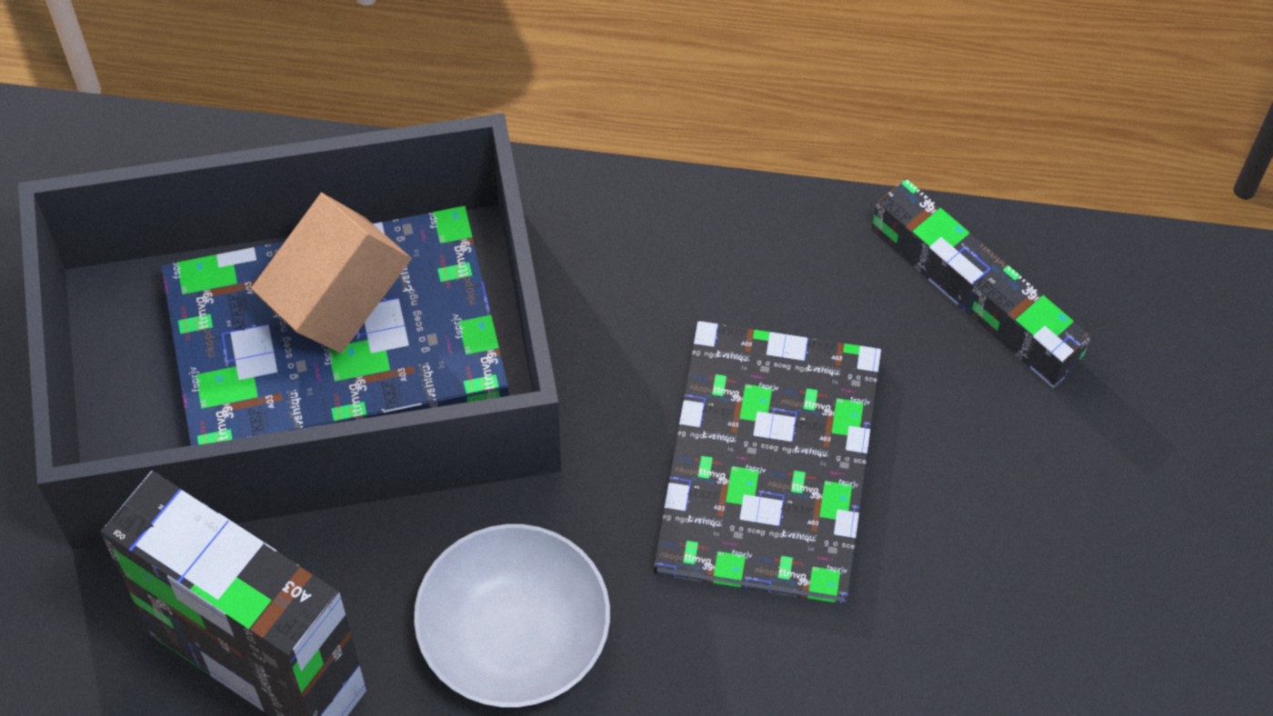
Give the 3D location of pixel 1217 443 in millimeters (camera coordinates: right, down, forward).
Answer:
(460, 68, 1794)

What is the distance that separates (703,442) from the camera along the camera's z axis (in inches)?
69.80

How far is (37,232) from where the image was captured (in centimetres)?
174.0

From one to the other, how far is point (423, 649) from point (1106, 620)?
0.516 m

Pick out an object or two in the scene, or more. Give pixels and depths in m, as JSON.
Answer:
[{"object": "book", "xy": [318, 382], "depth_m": 1.767}]

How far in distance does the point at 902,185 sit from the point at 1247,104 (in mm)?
1245

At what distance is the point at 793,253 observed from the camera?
73.68 inches

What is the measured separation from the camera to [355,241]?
5.610 ft

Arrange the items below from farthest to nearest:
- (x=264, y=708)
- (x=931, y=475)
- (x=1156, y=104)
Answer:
(x=1156, y=104), (x=931, y=475), (x=264, y=708)

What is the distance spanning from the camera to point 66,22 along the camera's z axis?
9.108 ft

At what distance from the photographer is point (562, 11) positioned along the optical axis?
2996 millimetres

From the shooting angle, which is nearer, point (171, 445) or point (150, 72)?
point (171, 445)

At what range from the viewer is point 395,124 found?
2.908m

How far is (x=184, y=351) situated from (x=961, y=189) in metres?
1.351

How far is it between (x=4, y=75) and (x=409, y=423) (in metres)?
1.492

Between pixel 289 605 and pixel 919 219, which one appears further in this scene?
pixel 919 219

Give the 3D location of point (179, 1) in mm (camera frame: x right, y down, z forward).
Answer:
(-603, -471, 2996)

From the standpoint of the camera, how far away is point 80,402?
70.71 inches
